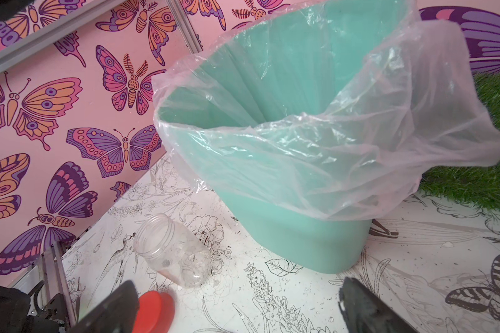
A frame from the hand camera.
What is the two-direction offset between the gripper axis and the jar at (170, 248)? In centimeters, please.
Move the gripper 9.9 centimeters left and 13.4 centimeters down.

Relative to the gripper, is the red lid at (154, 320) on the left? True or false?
true

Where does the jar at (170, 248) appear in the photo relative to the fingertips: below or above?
In the photo, the jar at (170, 248) is above the fingertips.

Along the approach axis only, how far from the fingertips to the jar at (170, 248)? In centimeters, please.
Approx. 15.8 centimeters.

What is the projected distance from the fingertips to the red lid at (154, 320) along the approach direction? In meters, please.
0.132 meters or so.

